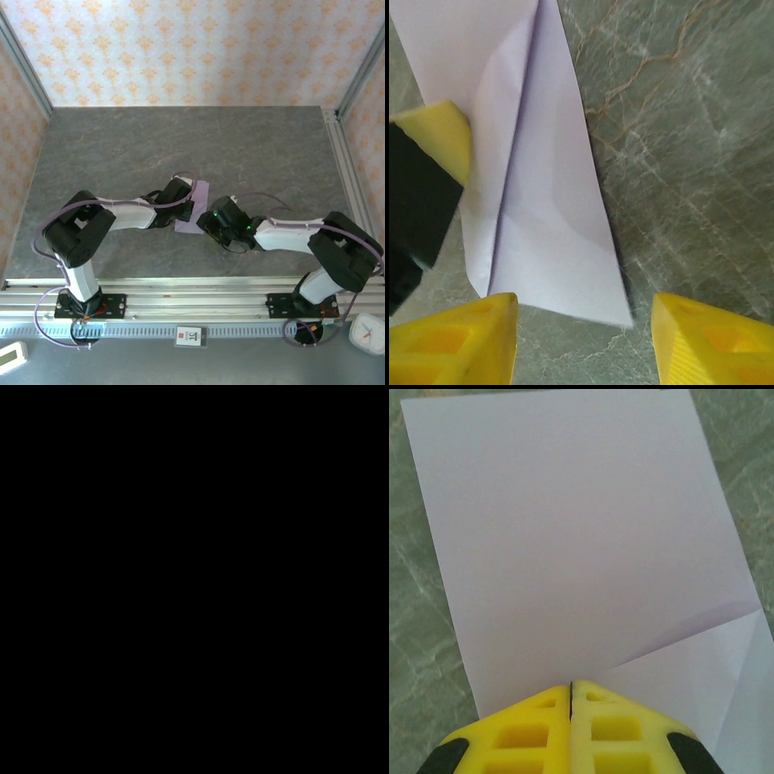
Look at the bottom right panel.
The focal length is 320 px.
Give me the depth of the paper seen at (577, 549).
a: 59 millimeters
b: 104 millimeters
c: 184 millimeters
d: 33 millimeters
b: 104 millimeters
From the paper seen at (577, 549), how far is point (431, 488)?
a: 51 millimeters
b: 17 millimeters
c: 30 millimeters
d: 10 millimeters
a: 51 millimeters
Tell me how far into the scene point (662, 411) sits, measured from the camera.
a: 65 millimeters
b: 219 millimeters
c: 119 millimeters
c: 119 millimeters
What distance is point (431, 488) from the camera at?
a: 101 millimeters
b: 182 millimeters
a: 101 millimeters
How much depth separates point (466, 574) from point (716, 427)?
a: 48 millimeters
b: 12 millimeters
c: 6 millimeters
d: 24 millimeters
d: 24 millimeters
Guess how far point (771, 452) is from the lens.
a: 60 millimeters
b: 123 millimeters
b: 123 millimeters
Need depth of point (508, 702) from the camera.
a: 93 millimeters
b: 30 millimeters
c: 44 millimeters
d: 64 millimeters
a: 93 millimeters
